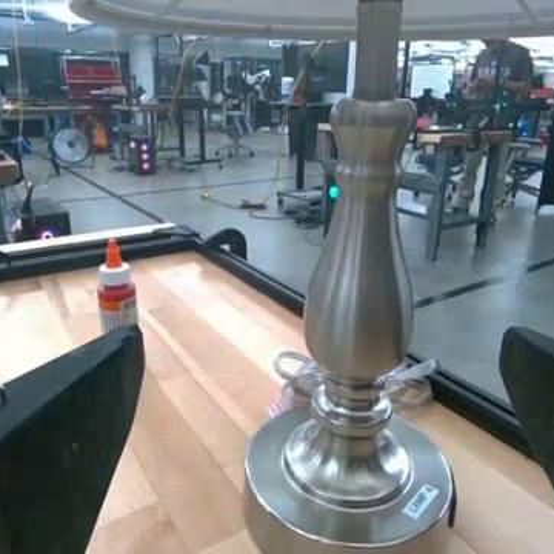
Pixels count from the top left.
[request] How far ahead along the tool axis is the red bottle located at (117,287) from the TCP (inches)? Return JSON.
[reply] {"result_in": 12.9}
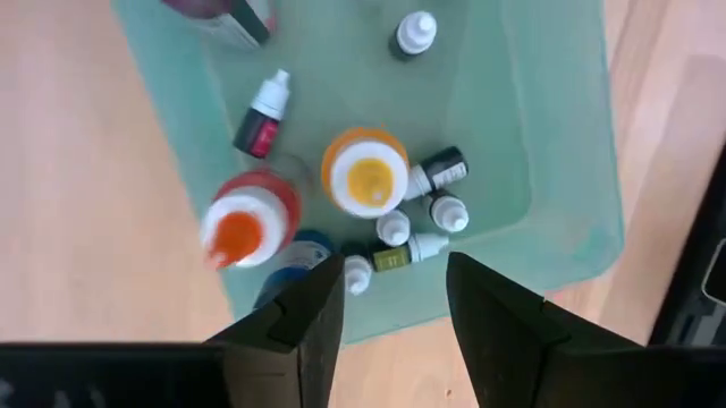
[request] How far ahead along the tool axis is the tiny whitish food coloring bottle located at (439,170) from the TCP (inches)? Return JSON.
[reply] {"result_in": 4.0}
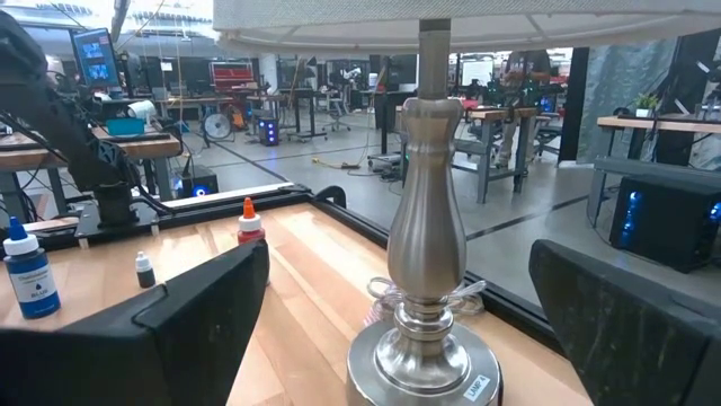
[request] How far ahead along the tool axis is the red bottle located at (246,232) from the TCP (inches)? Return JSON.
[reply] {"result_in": 12.7}
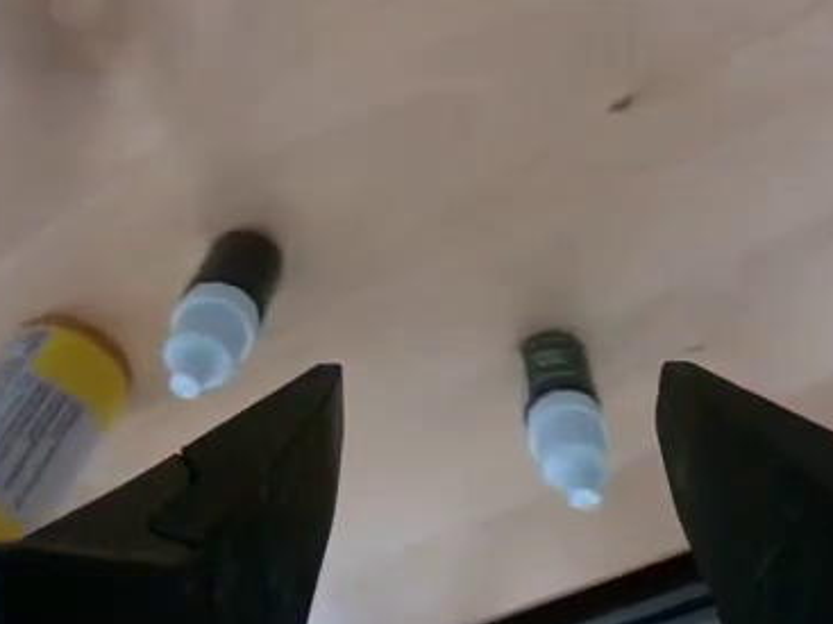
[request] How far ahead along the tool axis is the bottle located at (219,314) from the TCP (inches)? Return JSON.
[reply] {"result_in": 1.7}
